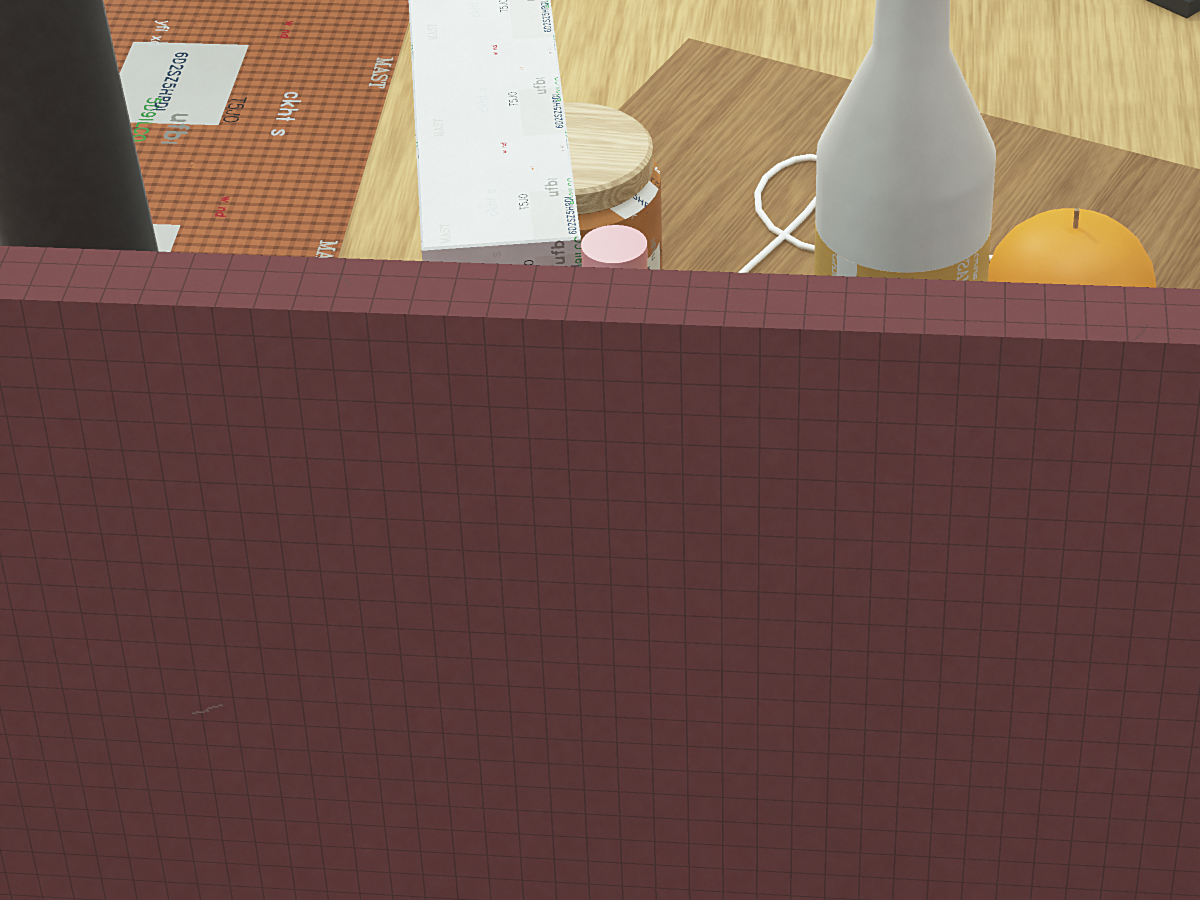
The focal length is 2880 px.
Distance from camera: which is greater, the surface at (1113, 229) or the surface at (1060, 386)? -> surface at (1113, 229)
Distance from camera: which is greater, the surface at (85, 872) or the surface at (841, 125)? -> surface at (841, 125)
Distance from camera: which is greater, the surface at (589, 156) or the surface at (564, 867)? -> surface at (589, 156)
